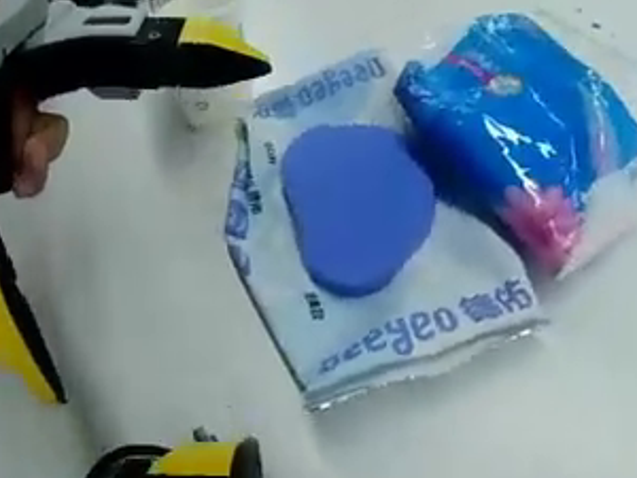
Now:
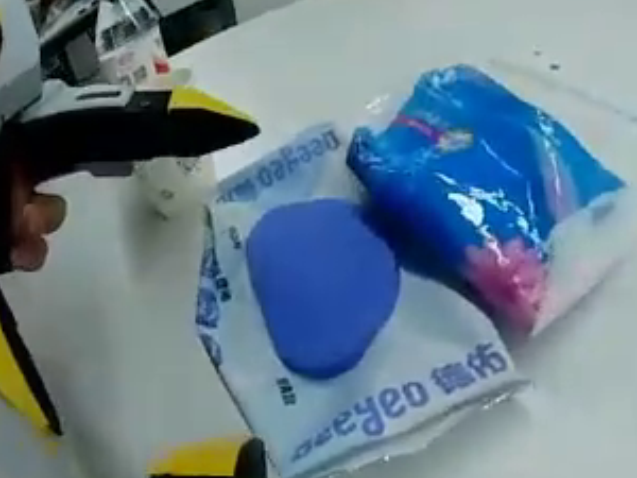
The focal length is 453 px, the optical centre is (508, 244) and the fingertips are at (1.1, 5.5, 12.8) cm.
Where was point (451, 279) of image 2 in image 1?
[486, 215]
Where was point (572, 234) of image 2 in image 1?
[610, 190]
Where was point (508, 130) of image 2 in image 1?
[558, 83]
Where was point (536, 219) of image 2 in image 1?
[577, 171]
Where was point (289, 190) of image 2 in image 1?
[330, 111]
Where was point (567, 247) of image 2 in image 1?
[604, 201]
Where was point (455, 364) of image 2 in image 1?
[483, 295]
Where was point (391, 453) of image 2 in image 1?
[417, 373]
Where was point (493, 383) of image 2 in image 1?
[518, 318]
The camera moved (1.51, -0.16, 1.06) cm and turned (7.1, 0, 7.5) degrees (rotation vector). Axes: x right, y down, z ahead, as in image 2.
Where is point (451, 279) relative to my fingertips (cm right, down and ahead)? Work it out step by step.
Same point in image 1: (486, 215)
Lens distortion: small
Corrected for the turn = (486, 215) rotated by (-7.1, 0, -7.5) degrees = (486, 274)
Shift in x = 486 - 451 = 35 px
Pixels from centre = 486 - 508 = -22 px
Depth = (focal length * move right - pixels from centre * move ahead) / shift = (453 * 1.51 - (-22) * 1.06) / 35 = (684.03 - (-23.32)) / 35 = 707.35 / 35 = 20.2 cm
Right of the camera = (x - centre x) * depth / focal length = (451 - 508) * 20.2 / 453 = -2.5 cm
Down from the camera = (y - centre y) * depth / focal length = (279 - 244) * 20.2 / 453 = 1.6 cm
From the fingertips = (right, down, depth) - fingertips = (-2.5, 1.6, 20.2) - (1.1, 5.5, 12.8) = (-3.6, -3.9, 7.4) cm
Between the fingers? no
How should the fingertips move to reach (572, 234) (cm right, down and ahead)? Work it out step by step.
Same point in image 1: (610, 190)
Lens distortion: small
Corrected for the turn = (610, 190) rotated by (-7.1, 0, -7.5) degrees = (605, 234)
Shift in x = 605 - 572 = 33 px
Pixels from centre = 605 - 508 = 97 px
Depth = (focal length * move right - pixels from centre * move ahead) / shift = (453 * 1.51 - 97 * 1.06) / 33 = (684.03 - 102.82) / 33 = 581.21 / 33 = 17.6 cm
Right of the camera = (x - centre x) * depth / focal length = (572 - 508) * 17.6 / 453 = 2.5 cm
Down from the camera = (y - centre y) * depth / focal length = (234 - 244) * 17.6 / 453 = -0.4 cm
From the fingertips = (right, down, depth) - fingertips = (2.5, -0.4, 17.6) - (1.1, 5.5, 12.8) = (1.4, -5.9, 4.8) cm
Between the fingers? no
